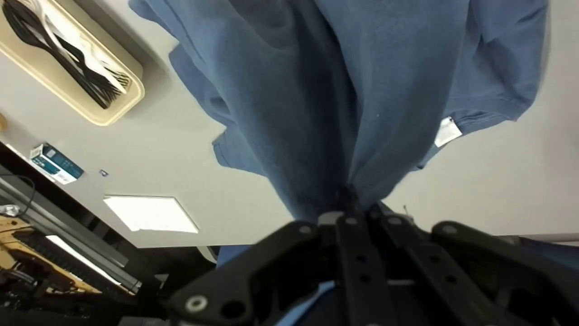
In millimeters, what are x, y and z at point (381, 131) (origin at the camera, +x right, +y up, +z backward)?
(42, 15, -153)

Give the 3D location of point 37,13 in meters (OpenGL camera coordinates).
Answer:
(-0.335, 0.198, -0.440)

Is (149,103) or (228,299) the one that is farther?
(149,103)

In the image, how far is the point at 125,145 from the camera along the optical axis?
626mm

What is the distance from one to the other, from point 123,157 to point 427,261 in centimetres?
67.5

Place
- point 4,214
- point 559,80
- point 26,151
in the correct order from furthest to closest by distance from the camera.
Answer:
point 4,214 > point 26,151 > point 559,80

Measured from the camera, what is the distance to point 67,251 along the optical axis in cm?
103.0

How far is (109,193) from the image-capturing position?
77.9 cm

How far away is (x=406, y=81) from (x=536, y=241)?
1.857 ft

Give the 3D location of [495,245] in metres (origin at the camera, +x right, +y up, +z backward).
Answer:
(0.068, -0.027, -0.110)

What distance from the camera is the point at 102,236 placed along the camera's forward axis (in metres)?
1.11

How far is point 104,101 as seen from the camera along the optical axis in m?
0.52

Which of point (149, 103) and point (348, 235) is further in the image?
point (149, 103)

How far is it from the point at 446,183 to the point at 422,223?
0.11 m

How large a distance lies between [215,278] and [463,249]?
0.267 ft

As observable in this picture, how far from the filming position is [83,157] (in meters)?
0.69

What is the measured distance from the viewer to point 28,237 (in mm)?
998

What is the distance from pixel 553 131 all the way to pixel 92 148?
2.489ft

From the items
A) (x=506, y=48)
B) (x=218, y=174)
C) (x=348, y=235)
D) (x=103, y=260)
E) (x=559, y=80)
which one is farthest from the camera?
(x=103, y=260)

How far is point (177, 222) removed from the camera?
2.643ft

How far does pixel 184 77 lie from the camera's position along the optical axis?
462 mm

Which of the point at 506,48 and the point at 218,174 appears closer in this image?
the point at 506,48

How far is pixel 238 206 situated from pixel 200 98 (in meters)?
0.28
